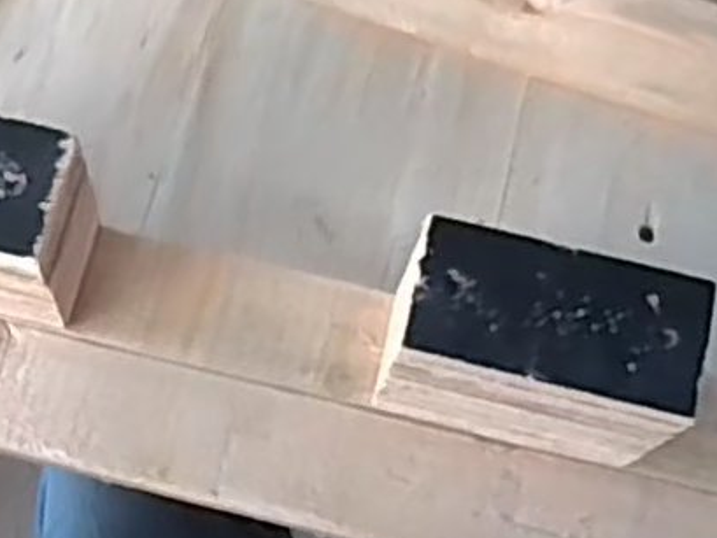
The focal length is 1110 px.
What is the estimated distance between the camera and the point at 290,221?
55.6 cm

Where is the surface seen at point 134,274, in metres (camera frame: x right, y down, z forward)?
(-0.107, 0.003, 0.522)

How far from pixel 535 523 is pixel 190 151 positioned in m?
0.247

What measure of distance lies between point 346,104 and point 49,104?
0.152 m

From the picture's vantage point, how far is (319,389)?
1.688 ft

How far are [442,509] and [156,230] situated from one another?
0.192 metres

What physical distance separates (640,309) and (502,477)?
0.109 metres

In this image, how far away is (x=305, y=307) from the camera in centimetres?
52.5

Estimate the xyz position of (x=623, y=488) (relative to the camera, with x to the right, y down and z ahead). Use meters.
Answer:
(0.118, 0.100, 0.512)

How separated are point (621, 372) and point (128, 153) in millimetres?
267

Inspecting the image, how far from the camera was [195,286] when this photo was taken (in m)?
0.523

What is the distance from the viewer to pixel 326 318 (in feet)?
1.711

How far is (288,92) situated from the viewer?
22.82 inches

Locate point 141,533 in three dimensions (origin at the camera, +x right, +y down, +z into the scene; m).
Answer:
(-0.116, 0.140, 0.573)

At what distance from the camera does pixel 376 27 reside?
590 mm

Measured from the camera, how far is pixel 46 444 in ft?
1.602

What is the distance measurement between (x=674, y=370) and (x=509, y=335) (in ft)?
0.212

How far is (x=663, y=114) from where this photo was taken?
58.6 cm
